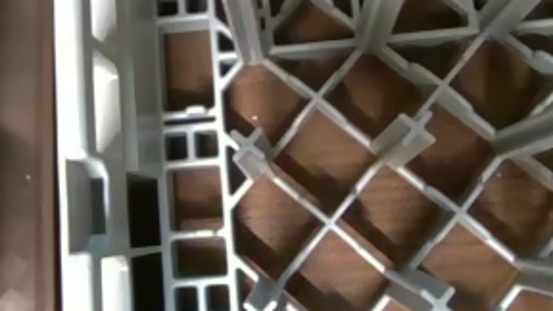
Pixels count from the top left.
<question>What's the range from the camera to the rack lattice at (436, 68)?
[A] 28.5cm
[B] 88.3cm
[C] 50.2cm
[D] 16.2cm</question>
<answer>[A] 28.5cm</answer>
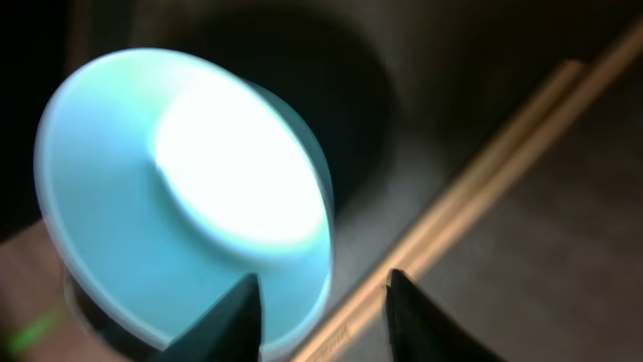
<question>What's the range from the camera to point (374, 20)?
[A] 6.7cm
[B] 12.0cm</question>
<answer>[B] 12.0cm</answer>
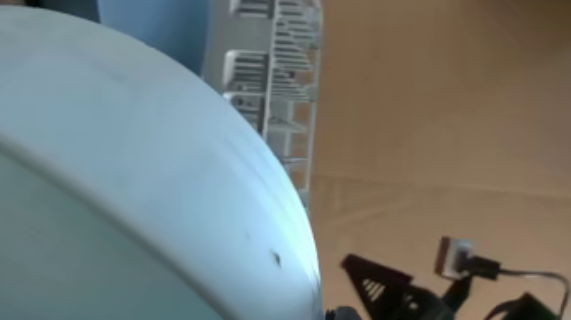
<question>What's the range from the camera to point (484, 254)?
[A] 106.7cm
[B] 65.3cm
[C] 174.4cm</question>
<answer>[A] 106.7cm</answer>
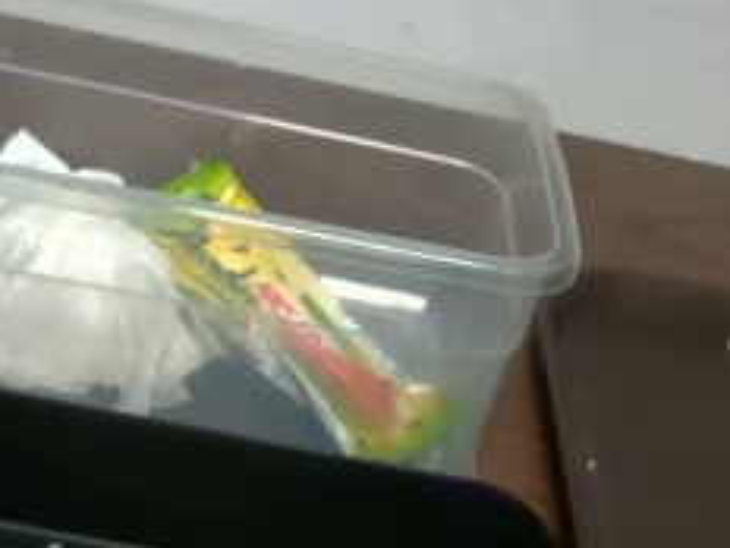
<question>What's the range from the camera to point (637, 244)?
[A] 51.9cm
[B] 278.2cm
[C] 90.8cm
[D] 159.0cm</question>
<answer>[A] 51.9cm</answer>
